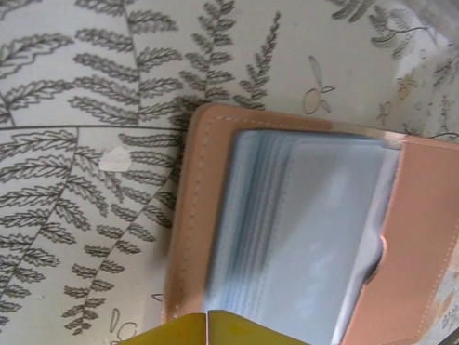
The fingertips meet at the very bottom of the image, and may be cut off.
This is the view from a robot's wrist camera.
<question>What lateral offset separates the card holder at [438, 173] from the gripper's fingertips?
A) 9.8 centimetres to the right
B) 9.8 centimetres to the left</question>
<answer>A</answer>
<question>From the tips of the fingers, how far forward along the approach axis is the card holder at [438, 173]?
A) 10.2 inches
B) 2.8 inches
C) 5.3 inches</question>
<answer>B</answer>
